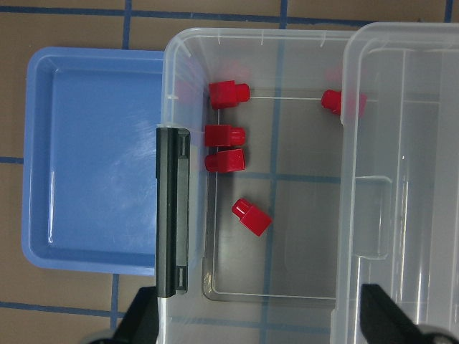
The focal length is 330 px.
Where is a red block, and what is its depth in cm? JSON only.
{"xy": [254, 218], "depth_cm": 47.5}
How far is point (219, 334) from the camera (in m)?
0.522
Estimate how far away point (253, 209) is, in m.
0.476
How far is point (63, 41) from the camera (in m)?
0.514
